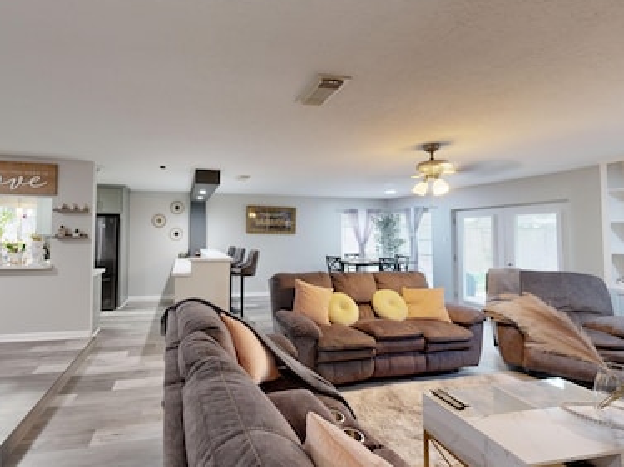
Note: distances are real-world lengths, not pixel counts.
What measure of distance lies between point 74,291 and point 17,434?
2.25 m

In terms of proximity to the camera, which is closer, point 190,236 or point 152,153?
point 152,153

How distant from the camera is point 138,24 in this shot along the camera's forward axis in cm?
135

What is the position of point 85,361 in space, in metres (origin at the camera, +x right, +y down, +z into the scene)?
(-2.40, 1.35, 3.19)

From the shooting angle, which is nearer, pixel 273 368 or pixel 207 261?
pixel 273 368

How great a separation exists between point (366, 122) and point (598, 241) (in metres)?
3.89

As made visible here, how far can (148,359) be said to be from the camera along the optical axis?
336cm

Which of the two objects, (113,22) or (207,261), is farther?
(207,261)

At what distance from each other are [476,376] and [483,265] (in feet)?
11.6

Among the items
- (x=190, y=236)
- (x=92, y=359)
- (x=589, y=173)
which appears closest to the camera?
(x=92, y=359)

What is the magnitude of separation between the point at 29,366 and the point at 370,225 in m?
7.17

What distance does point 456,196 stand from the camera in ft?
23.6

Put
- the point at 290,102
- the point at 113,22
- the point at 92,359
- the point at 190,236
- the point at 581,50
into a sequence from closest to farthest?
the point at 113,22, the point at 581,50, the point at 290,102, the point at 92,359, the point at 190,236

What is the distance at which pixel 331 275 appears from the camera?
151 inches

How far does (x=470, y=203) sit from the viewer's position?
273 inches

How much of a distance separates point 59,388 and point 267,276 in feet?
17.1

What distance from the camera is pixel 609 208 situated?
16.8ft

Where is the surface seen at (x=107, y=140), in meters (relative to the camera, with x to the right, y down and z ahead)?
(-2.05, -0.92, 2.98)

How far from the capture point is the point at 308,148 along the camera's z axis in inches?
144

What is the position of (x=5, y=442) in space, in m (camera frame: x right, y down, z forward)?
(-1.87, 1.28, 1.76)

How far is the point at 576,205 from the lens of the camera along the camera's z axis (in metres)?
5.44

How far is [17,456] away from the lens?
1.77m

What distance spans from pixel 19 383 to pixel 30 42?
8.88 feet
